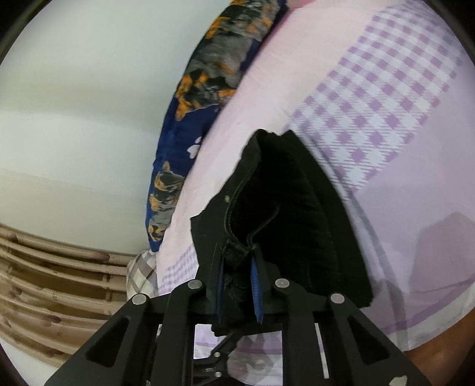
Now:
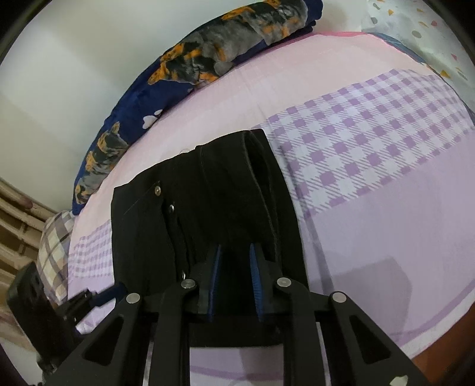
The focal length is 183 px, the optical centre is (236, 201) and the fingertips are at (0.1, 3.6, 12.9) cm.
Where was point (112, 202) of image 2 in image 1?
[191, 231]
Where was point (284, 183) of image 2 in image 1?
[324, 171]
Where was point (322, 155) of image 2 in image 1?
[347, 134]
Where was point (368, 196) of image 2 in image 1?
[397, 159]
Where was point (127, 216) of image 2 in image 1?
[208, 237]
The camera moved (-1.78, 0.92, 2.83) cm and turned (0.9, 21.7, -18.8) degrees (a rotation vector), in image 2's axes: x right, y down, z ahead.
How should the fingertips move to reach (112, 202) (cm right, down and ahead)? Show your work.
Match in image 1: (191, 231)
Lens distortion: too large to triangulate
Estimated depth ≈ 25.4 cm
Right of the camera ≈ -20.7 cm
Down from the camera ≈ 0.3 cm
Offset = (right, down, depth) − fingertips = (-20.7, 0.3, 25.4) − (0.1, 3.6, 12.9) = (-20.8, -3.3, 12.5) cm
Between the fingers? no
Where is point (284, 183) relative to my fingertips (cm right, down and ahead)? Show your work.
Match in image 1: (324, 171)
Lens distortion: too large to triangulate
Estimated depth ≈ 14.9 cm
Right of the camera ≈ 4.1 cm
Down from the camera ≈ -1.4 cm
Offset = (right, down, depth) − fingertips = (4.1, -1.4, 14.9) − (0.1, 3.6, 12.9) = (4.0, -5.0, 2.0) cm
Between the fingers? no
